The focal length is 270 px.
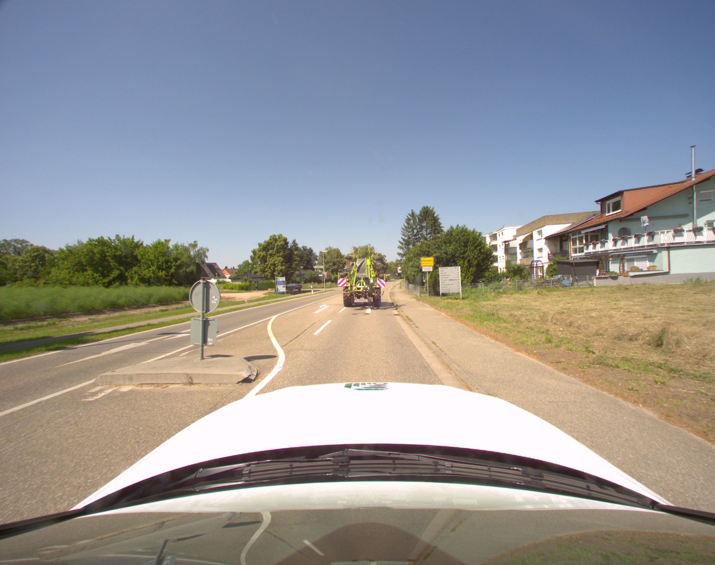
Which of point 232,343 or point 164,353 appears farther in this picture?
point 232,343

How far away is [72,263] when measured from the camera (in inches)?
2130

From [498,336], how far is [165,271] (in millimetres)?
68682

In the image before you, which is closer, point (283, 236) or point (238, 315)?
point (238, 315)

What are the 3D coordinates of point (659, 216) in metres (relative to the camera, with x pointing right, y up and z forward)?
(26.29, 5.64, 23.64)

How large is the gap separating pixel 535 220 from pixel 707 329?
41.3m

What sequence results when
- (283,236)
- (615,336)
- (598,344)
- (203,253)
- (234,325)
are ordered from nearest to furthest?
1. (598,344)
2. (615,336)
3. (234,325)
4. (283,236)
5. (203,253)

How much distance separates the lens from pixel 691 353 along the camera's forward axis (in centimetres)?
432

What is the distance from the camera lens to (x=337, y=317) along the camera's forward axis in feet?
39.0

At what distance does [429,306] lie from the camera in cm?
1462

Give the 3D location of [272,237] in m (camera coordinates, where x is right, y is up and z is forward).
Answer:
(-14.57, 6.94, 43.19)

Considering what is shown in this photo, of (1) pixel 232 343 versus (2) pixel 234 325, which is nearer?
(1) pixel 232 343

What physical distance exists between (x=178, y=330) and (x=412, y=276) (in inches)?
806

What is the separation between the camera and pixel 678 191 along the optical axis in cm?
2341

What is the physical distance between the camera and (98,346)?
683cm

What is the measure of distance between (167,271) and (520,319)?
67.8m

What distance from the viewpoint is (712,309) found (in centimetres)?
993

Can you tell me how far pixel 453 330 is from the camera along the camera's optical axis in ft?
25.8

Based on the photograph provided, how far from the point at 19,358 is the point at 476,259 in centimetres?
2580

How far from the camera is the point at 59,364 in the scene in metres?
5.42

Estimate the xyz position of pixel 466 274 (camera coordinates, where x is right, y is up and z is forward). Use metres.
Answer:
(9.58, 0.60, 24.54)

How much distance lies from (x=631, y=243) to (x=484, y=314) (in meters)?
21.9

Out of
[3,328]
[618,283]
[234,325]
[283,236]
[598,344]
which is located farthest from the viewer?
[283,236]
